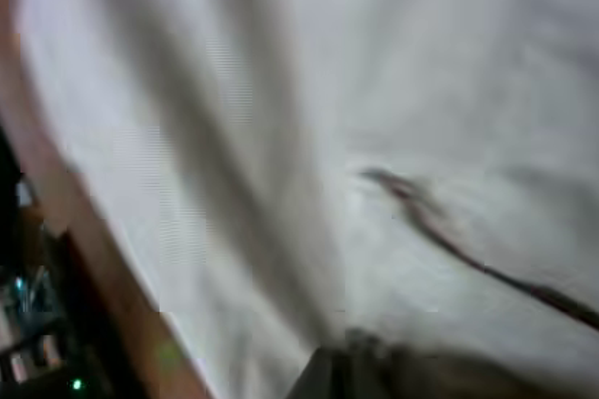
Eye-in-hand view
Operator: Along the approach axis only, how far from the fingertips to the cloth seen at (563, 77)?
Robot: 19 millimeters.
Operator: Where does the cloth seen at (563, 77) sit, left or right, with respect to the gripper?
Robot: Right.
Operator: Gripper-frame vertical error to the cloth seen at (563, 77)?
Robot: 55 millimeters up.
